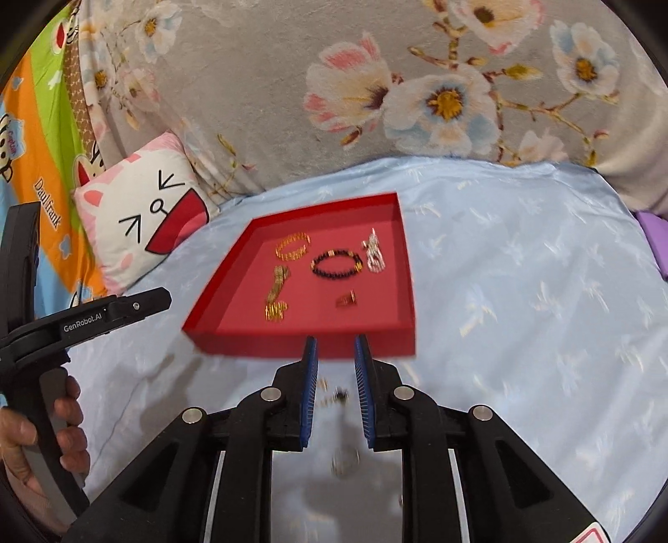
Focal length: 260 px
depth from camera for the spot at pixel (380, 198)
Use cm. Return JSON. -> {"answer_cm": 36.6}
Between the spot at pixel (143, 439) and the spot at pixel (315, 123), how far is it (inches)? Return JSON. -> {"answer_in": 23.0}
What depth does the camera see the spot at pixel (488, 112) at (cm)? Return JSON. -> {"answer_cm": 33.0}
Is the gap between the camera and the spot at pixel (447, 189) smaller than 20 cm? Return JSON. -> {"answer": false}
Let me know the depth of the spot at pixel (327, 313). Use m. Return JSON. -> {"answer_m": 0.285}
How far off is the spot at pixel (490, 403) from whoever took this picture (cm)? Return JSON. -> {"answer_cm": 16.2}
